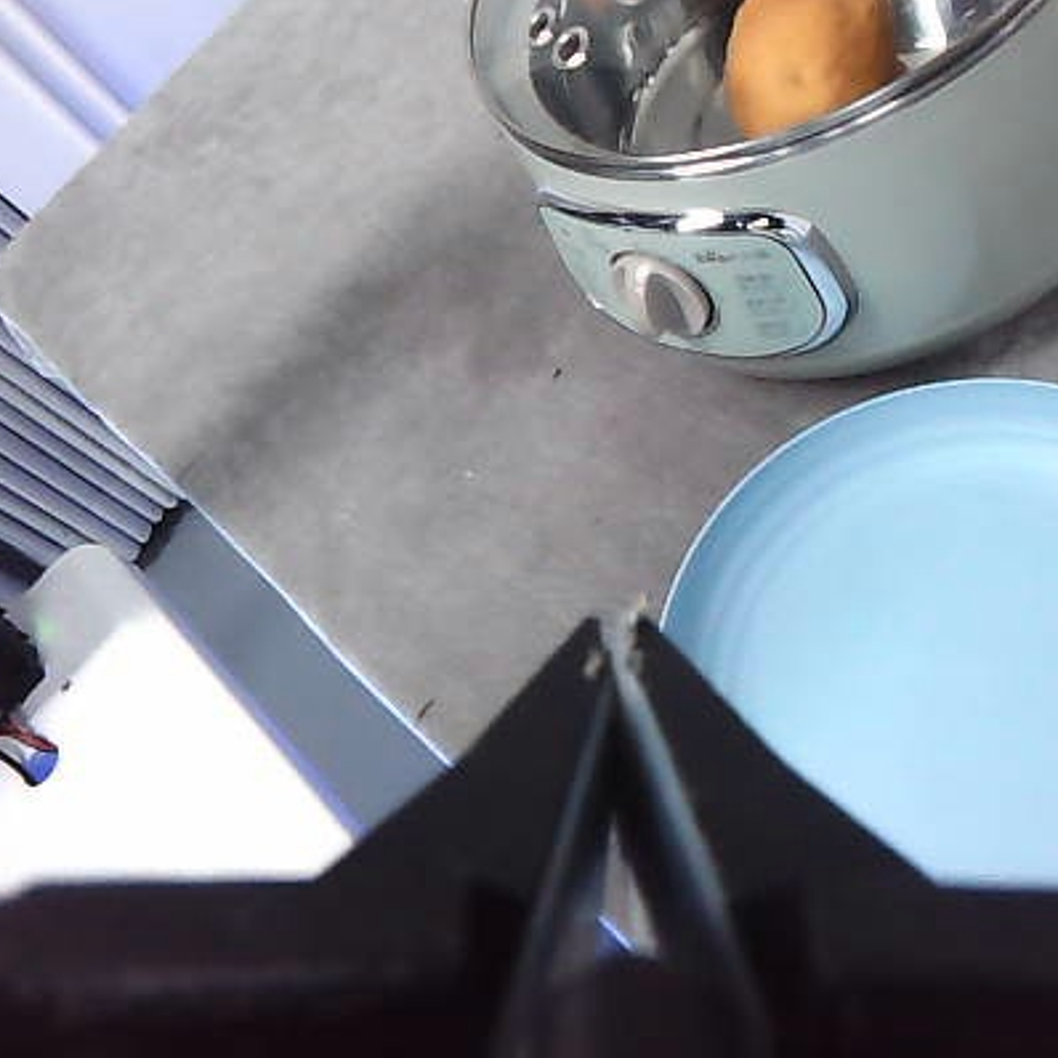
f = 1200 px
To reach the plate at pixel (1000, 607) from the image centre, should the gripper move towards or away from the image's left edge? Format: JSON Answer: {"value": "away from"}
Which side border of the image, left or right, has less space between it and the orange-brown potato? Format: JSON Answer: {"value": "right"}
